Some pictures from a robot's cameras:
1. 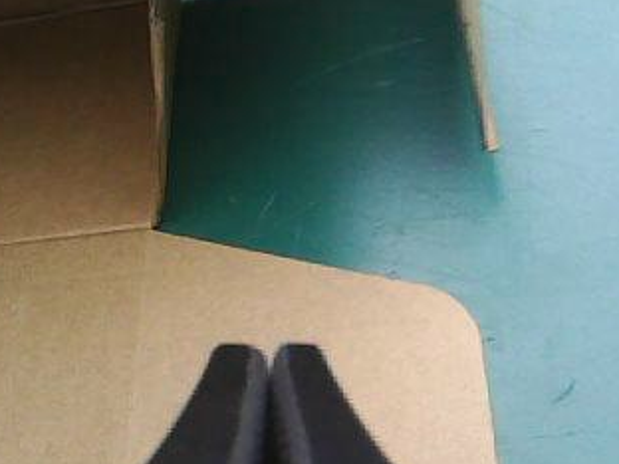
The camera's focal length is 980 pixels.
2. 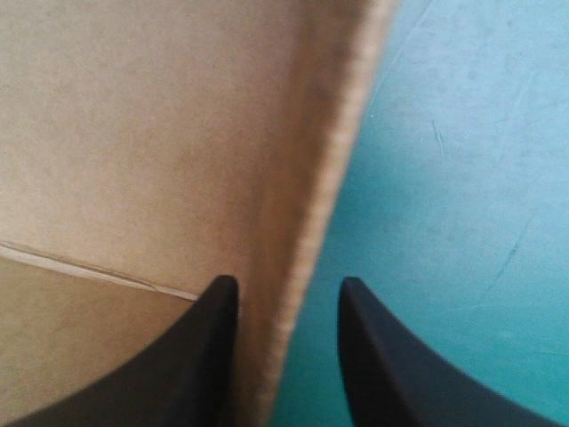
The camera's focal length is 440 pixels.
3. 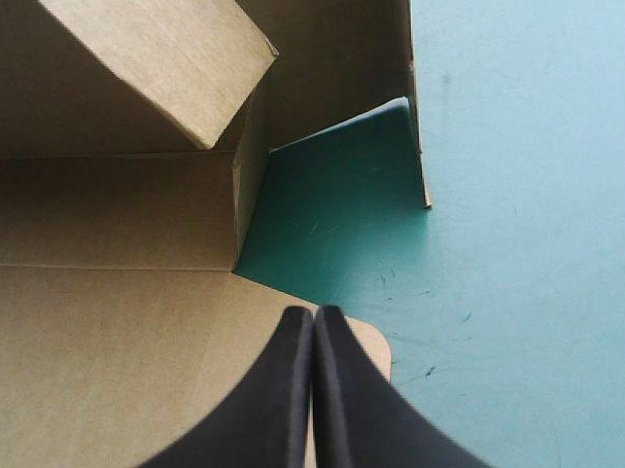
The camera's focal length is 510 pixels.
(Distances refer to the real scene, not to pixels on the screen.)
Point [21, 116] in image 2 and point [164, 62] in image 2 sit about 6 cm from each other.
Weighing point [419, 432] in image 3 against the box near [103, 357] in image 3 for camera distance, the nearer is point [419, 432] in image 3.
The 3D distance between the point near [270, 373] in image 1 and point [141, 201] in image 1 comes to 21 cm.
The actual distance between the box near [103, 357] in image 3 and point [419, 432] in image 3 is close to 26 cm.
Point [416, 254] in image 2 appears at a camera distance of 17 cm.
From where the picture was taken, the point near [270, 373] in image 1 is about 11 cm away.
